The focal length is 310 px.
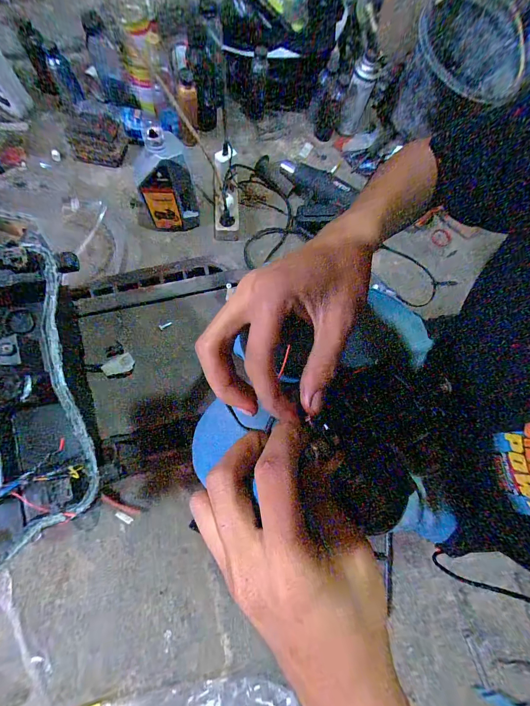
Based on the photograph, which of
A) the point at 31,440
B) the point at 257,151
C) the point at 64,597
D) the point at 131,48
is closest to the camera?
the point at 31,440

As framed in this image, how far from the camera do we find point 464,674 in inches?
23.02

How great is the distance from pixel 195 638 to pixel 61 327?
60.4 centimetres

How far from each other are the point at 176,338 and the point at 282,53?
0.79 meters

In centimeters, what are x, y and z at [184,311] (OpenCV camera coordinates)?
(-10.6, -5.4, 40.1)

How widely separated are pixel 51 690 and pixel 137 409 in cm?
56.9

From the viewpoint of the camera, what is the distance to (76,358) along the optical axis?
36.6cm

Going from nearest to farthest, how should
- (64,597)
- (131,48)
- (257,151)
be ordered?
(64,597), (131,48), (257,151)

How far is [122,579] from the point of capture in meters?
0.58

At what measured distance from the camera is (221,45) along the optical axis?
0.74 meters

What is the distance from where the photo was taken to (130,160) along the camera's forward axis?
2.517 ft

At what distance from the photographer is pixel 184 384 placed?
0.38 metres

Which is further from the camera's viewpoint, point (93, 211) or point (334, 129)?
point (334, 129)

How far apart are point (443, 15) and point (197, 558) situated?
129.2cm

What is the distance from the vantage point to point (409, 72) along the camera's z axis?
0.76 m

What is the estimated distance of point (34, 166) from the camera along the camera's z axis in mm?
792

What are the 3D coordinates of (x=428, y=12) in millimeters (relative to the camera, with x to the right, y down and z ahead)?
(365, -759, 680)

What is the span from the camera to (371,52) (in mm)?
674

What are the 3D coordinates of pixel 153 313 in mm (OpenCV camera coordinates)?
(-145, -52, 395)

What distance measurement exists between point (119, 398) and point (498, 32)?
3.813ft

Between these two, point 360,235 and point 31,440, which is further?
point 360,235

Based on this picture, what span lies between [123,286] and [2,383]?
17.4 centimetres

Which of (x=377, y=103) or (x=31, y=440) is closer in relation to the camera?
(x=31, y=440)
